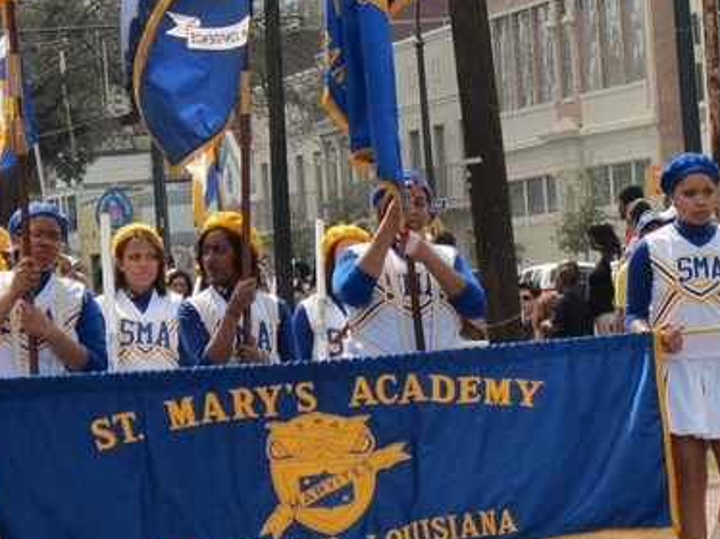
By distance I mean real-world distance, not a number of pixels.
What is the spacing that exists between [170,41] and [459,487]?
7.72 ft

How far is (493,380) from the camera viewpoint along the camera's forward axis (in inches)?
391

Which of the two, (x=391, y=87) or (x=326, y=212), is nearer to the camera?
(x=391, y=87)

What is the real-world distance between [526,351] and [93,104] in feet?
190

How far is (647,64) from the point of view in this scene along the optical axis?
204 feet

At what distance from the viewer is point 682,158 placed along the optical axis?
10.2m

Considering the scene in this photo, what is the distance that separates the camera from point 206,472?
9544 mm

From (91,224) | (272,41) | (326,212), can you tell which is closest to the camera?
(272,41)

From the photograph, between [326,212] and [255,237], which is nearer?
[255,237]

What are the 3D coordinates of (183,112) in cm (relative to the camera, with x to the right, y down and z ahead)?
(-77, -68, 1053)

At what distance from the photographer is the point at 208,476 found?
954 cm

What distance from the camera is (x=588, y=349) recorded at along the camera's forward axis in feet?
33.1

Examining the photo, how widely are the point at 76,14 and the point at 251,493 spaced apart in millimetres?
55431

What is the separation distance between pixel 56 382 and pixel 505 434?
1864mm

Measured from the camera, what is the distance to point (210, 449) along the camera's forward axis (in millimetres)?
9537

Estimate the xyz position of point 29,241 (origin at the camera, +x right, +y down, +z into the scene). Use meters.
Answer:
(-1.34, -0.11, 9.80)

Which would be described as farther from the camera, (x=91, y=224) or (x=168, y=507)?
(x=91, y=224)

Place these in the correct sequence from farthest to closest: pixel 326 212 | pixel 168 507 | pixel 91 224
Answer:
pixel 326 212, pixel 91 224, pixel 168 507

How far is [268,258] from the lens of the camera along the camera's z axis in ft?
224

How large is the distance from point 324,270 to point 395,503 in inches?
71.8

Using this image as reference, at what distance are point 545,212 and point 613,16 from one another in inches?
303

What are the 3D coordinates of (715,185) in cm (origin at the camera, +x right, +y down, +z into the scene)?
(149, -35, 1014)

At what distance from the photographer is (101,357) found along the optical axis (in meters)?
10.0
